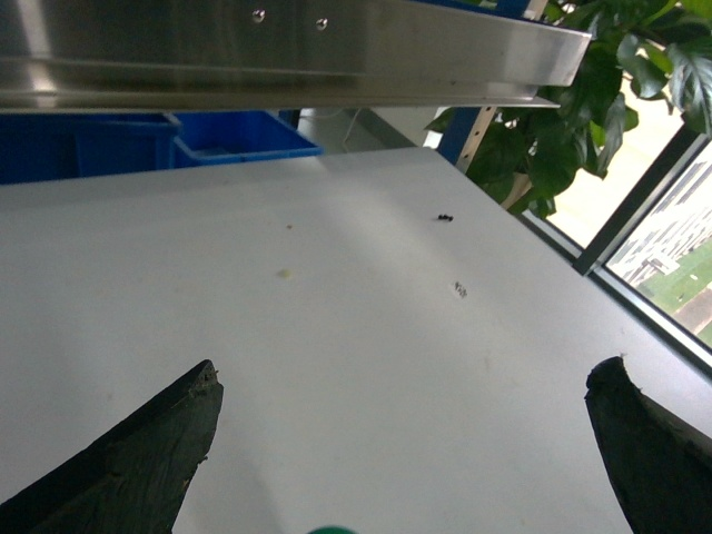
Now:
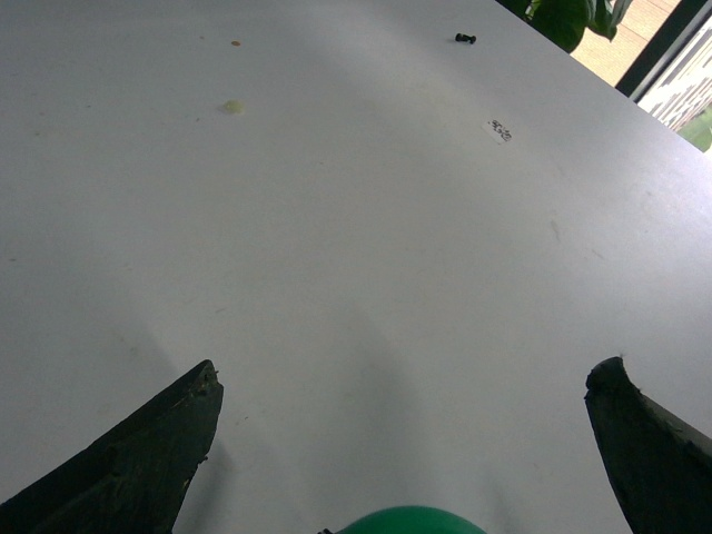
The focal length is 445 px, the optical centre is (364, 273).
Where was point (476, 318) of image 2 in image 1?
[421, 419]
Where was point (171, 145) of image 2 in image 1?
[249, 299]
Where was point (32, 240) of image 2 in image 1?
[175, 356]
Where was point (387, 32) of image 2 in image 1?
[390, 215]
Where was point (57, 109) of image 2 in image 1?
[187, 275]
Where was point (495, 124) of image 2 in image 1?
[457, 284]
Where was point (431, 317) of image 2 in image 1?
[392, 416]
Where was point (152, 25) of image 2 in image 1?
[240, 215]
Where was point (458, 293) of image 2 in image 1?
[412, 402]
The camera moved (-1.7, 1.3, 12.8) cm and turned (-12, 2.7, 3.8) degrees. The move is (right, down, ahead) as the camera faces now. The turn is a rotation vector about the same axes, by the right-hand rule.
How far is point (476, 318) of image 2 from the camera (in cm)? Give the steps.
In image 1: (421, 419)
Lens distortion: small
Without the rotation = (421, 419) rotated by (12, -2.7, -3.8) degrees = (404, 317)
Shift in x = 404 - 476 = -72 px
Pixels from centre = 404 - 364 = 40 px
Depth = (focal length · move right - pixels from centre · move ahead) / shift = (445 · (-1.7) - 40 · 12.8) / (-72) = (-756.5 - 512) / (-72) = -1268.5 / (-72) = 17.6 cm
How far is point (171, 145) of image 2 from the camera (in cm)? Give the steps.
In image 1: (249, 299)
Lens distortion: small
Without the rotation = (249, 299) rotated by (12, -2.7, -3.8) degrees = (224, 214)
Shift in y = 214 - 145 = 69 px
Pixels from centre = 214 - 273 = -59 px
Depth = (focal length · move down - pixels from centre · move ahead) / shift = (445 · 1.3 - (-59) · 12.8) / 69 = (578.5 - (-755.2)) / 69 = 1333.7 / 69 = 19.3 cm
